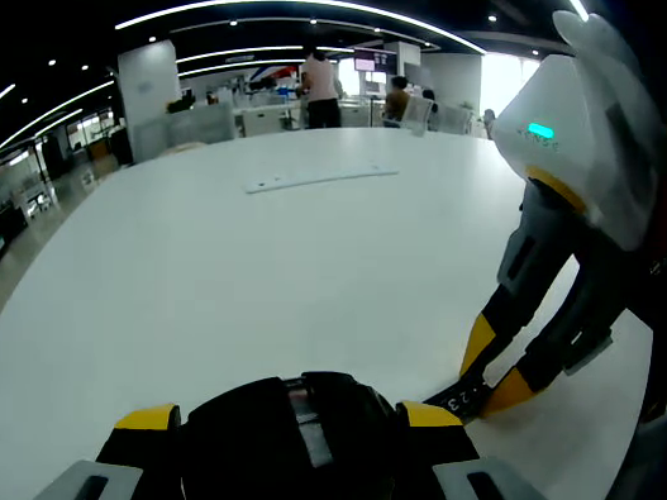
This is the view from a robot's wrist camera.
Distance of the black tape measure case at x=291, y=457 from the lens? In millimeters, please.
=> 55 millimeters
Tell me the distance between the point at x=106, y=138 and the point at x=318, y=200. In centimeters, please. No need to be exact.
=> 584 centimeters
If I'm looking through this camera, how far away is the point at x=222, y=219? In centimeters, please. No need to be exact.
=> 34 centimeters
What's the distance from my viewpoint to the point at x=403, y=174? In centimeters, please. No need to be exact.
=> 52 centimeters
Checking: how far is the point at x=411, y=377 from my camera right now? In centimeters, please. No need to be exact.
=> 16 centimeters
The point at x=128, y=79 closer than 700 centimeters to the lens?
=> yep
